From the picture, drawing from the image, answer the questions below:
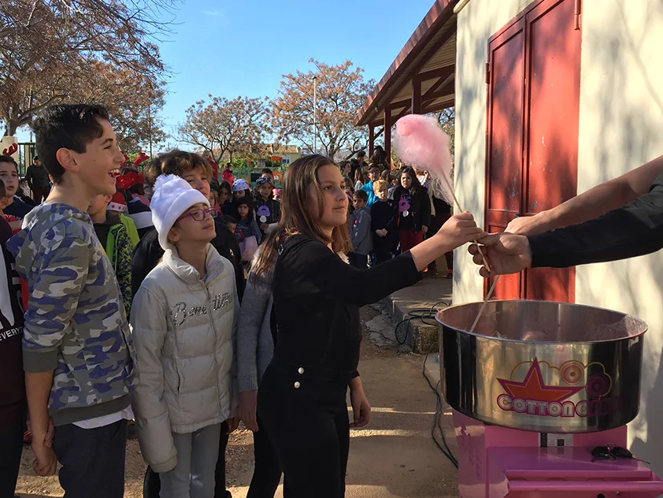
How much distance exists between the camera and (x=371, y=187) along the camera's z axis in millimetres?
10389

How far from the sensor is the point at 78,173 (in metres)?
2.04

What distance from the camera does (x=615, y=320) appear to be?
196 centimetres

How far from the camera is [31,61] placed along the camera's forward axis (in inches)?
466

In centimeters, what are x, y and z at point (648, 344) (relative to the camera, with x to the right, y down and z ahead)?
(154, 46, 263)

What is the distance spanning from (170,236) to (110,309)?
0.64 metres

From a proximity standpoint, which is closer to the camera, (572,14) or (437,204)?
(572,14)

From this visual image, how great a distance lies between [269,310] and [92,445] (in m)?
0.98

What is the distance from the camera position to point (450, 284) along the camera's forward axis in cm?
870

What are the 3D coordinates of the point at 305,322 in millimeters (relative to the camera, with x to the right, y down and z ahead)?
(-104, 288, 2121)

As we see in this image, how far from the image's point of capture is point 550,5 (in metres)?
3.68

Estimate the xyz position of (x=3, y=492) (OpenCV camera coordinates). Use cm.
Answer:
(-122, 91, 203)

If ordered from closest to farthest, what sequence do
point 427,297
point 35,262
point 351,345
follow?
point 35,262 → point 351,345 → point 427,297

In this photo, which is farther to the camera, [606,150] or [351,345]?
[606,150]

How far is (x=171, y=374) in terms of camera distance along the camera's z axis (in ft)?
8.10

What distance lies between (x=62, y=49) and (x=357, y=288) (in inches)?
482

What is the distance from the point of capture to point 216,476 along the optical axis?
288 centimetres

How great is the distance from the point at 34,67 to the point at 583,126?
14.2m

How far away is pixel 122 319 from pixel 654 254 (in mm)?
2394

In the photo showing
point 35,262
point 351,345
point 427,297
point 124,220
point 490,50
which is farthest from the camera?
point 427,297

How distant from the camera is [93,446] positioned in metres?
1.98

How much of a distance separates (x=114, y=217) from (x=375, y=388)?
2.97m

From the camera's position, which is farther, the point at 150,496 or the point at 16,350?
the point at 150,496
